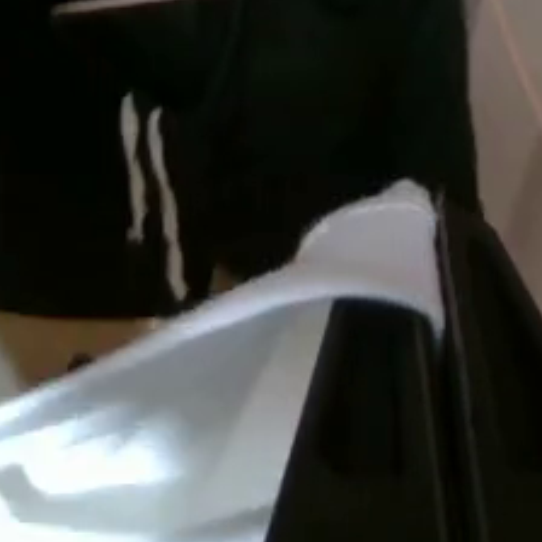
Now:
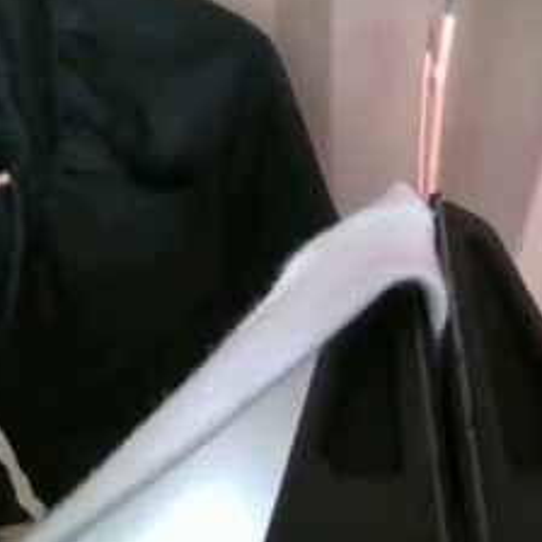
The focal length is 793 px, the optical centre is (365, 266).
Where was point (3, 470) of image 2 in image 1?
[165, 245]
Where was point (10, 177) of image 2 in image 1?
out of view
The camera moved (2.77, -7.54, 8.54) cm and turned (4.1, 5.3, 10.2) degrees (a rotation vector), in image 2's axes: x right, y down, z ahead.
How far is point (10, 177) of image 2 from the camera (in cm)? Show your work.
Same point in image 1: out of view, so can't triangulate
Depth by eye ≈ 42.7 cm
